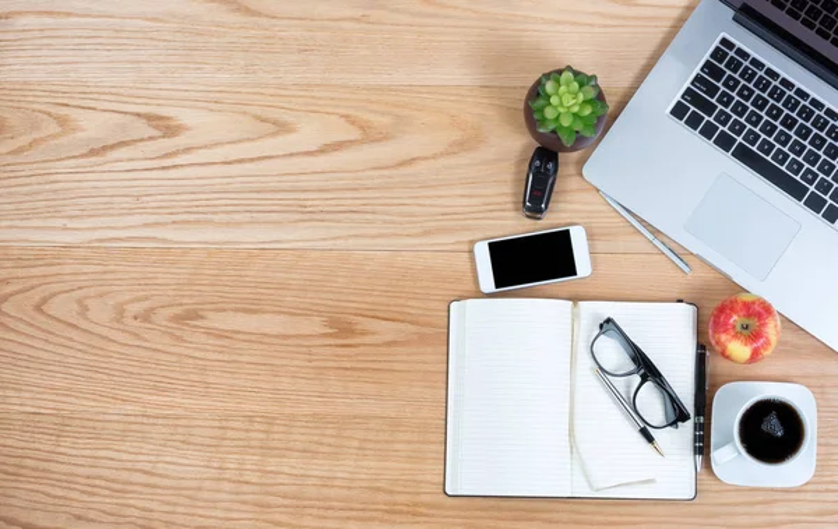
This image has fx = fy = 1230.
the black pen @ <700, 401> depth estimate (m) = 1.318
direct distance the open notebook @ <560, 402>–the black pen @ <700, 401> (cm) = 14.9
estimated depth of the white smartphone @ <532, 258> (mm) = 1353
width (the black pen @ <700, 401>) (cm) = 1.1
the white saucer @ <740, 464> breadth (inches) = 5.0
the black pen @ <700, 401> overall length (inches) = 5.4
